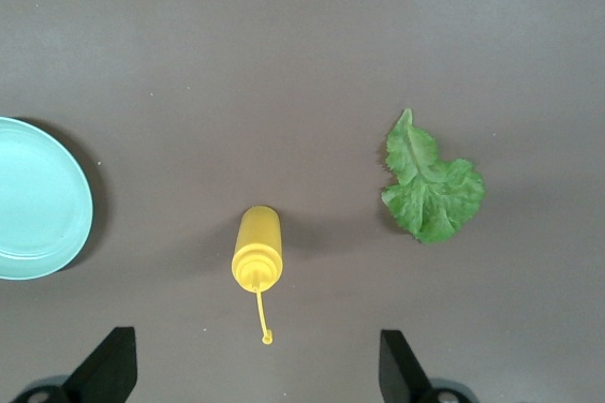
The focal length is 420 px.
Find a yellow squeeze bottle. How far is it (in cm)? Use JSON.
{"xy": [256, 262], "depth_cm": 37.5}
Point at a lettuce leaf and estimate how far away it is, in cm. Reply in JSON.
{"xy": [438, 196], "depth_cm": 51.3}
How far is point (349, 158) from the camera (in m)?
0.507
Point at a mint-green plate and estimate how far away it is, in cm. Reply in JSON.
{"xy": [18, 203], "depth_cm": 50.0}
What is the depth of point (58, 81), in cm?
47.2
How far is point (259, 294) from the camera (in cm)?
39.2
